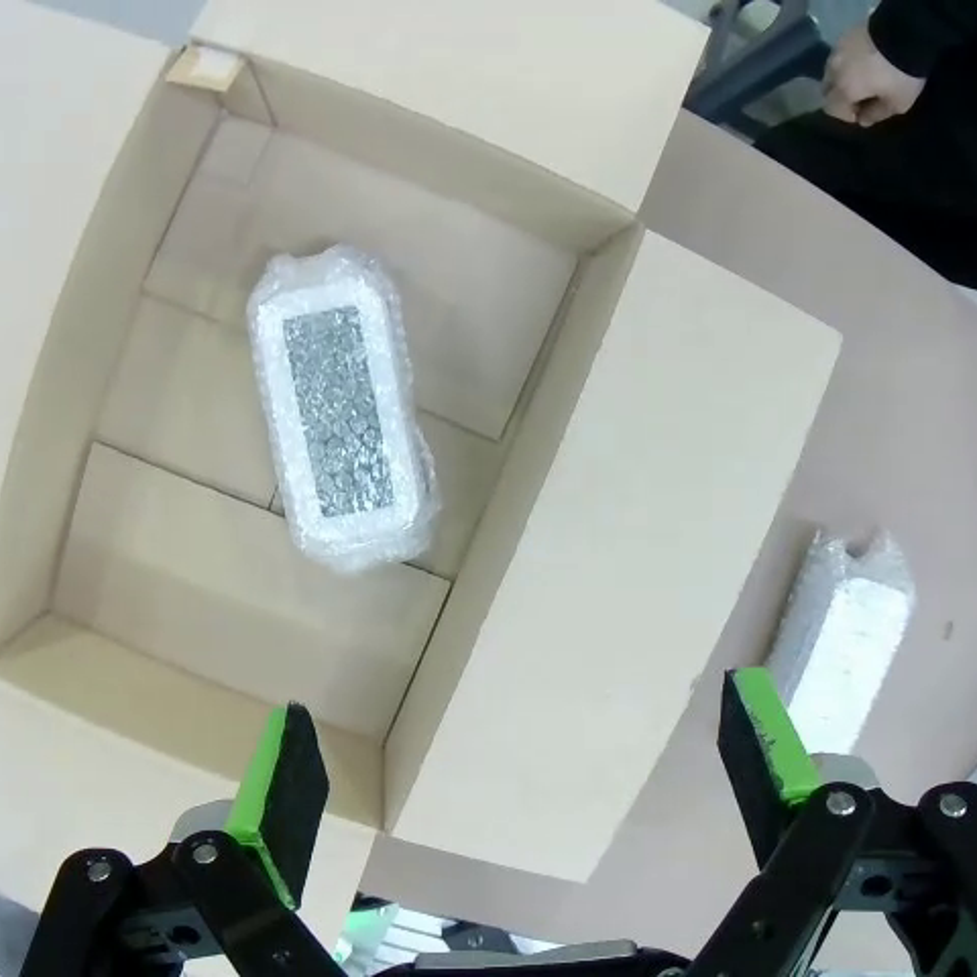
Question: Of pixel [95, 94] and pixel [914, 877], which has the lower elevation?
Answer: pixel [95, 94]

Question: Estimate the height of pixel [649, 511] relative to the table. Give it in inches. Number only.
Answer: 4.3

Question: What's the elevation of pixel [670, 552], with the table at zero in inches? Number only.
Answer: 4.3

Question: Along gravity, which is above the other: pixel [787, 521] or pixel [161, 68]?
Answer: pixel [161, 68]

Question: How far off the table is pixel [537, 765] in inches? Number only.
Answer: 4.3

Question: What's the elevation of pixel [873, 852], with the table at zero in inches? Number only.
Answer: 14.8

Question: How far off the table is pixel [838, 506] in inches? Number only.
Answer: 0.0

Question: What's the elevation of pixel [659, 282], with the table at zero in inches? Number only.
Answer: 4.3

